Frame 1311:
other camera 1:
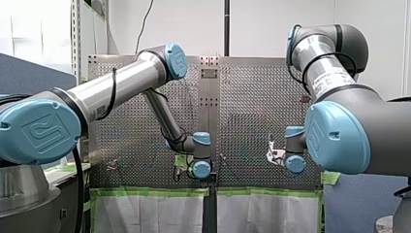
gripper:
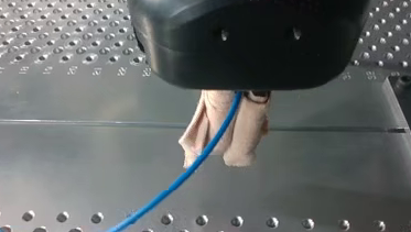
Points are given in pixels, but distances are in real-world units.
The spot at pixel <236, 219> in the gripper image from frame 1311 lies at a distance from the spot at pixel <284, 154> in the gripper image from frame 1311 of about 6 centimeters.
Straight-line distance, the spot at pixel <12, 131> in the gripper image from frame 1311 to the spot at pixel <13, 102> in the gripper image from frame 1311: 3 centimeters.
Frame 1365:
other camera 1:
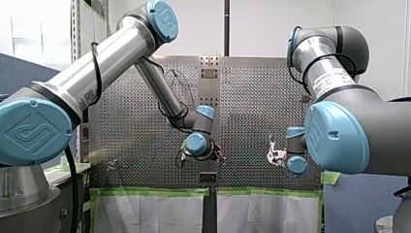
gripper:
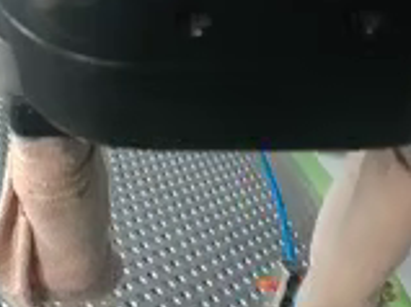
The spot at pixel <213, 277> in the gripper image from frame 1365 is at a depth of 55 centimeters.
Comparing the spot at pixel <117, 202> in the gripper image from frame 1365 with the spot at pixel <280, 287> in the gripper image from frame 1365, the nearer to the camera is the spot at pixel <280, 287> in the gripper image from frame 1365.
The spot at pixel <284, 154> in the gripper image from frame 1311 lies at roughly 22 centimeters from the camera.
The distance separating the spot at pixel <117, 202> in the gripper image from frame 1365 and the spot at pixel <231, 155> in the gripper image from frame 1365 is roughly 20 centimeters.
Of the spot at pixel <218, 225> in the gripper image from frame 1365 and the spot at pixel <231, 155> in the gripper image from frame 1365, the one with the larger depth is the spot at pixel <231, 155> in the gripper image from frame 1365.
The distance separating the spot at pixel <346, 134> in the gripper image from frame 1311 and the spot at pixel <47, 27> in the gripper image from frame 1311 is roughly 27 centimeters.
